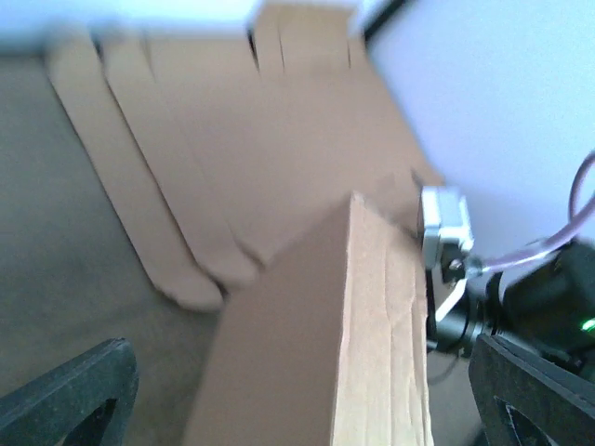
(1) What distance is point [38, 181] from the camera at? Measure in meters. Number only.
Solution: 0.359
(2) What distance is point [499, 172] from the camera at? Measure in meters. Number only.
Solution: 0.675
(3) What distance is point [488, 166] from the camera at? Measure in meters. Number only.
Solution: 0.685
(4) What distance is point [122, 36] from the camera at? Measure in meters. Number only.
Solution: 0.445
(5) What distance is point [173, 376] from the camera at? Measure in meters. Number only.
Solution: 0.365
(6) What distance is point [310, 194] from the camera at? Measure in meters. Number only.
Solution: 0.555
